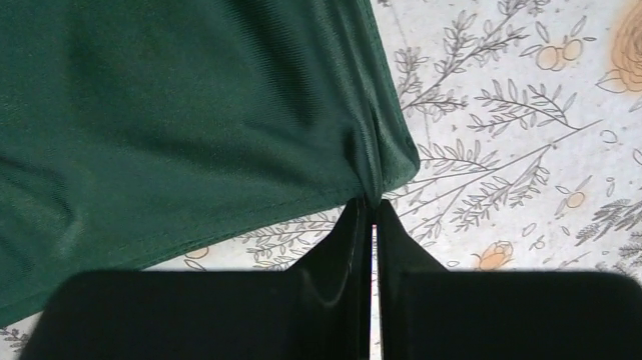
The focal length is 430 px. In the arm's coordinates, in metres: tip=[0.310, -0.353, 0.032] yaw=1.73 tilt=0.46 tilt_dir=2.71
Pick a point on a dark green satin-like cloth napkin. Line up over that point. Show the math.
Dark green satin-like cloth napkin: at (177, 116)
Going straight down, the gripper lands at: (364, 185)
Offset right in the image ≈ -0.059 m
Offset up in the image ≈ 0.032 m
Image right, in the arm's axes = (cos(yaw), sin(yaw)) = (cos(1.73), sin(1.73)) = (-0.159, 0.987)
Image up, in the arm's axes = (-sin(yaw), cos(yaw)) = (-0.987, -0.159)
Move = offset right × image right + offset up × image up = -0.059 × (-0.159, 0.987) + 0.032 × (-0.987, -0.159) = (-0.022, -0.063) m
Goal = tip + move = (0.310, -0.353) + (-0.022, -0.063) = (0.288, -0.416) m
Length of the move = √((-0.022)² + (-0.063)²) = 0.067 m
Lined up before the move (within 0.02 m)? 0.067 ≥ 0.02, so no
